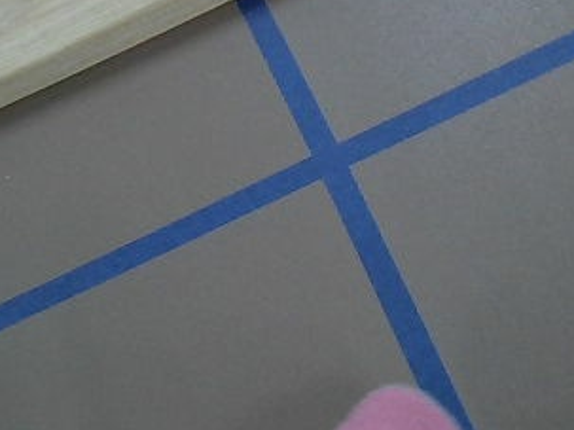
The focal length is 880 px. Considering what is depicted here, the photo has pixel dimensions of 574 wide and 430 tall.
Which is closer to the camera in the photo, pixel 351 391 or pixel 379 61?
pixel 351 391

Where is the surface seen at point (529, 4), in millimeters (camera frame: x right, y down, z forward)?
(84, -73, 319)

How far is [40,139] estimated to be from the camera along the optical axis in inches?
13.64

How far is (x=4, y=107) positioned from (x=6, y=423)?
0.429ft

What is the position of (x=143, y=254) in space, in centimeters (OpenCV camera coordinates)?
(-5.3, 1.4, 31.7)

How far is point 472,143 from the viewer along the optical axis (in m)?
0.305

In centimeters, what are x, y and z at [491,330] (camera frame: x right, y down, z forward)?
(6.4, 3.7, 27.9)

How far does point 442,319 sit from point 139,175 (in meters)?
0.125

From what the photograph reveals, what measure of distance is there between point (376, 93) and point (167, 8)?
8.9 centimetres

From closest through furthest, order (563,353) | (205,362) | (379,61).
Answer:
(563,353) < (205,362) < (379,61)

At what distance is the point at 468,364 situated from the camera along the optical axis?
27.7 cm

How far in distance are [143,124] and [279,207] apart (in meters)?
0.067

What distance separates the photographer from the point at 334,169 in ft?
1.025

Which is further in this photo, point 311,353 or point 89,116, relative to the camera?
point 89,116

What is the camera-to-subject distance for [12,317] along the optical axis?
320 millimetres

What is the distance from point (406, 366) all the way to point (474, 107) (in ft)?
0.307

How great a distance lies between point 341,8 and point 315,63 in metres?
0.024

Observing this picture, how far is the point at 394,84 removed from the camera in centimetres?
32.0

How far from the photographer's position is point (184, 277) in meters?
0.310

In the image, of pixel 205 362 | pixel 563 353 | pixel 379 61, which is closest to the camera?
pixel 563 353

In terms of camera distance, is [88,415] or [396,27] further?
[396,27]

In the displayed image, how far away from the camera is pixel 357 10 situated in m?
0.334

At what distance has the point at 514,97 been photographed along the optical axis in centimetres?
30.7
